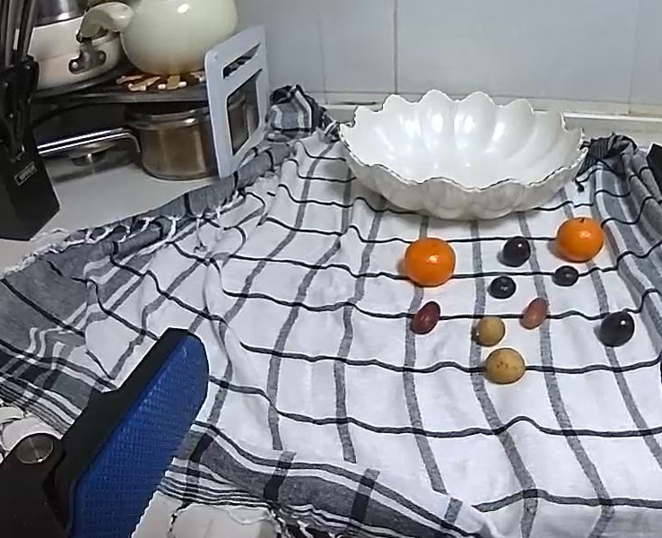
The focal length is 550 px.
Q: The untouched fruits at pixel (506,365): more than 18 cm from the lens or not? Yes or no?
A: yes
Q: What depth would a depth sensor at the camera report for the spot at (194,152)? A rough figure will do.
A: 67 cm, roughly.
Q: At what distance from the camera does the spot at (471,429) appear? A rough figure will do.
A: Somewhere near 34 cm.
Q: How far does the camera sit from the spot at (299,222)? A rough figure will do.
A: Roughly 59 cm from the viewpoint.
Q: Looking at this photo, is the spot at (117,281) farther from the camera than the spot at (356,192)? Yes or no?
A: no
Q: Which is nearer to the camera, would you say: the spot at (444,450) or the spot at (0,358)?
A: the spot at (444,450)
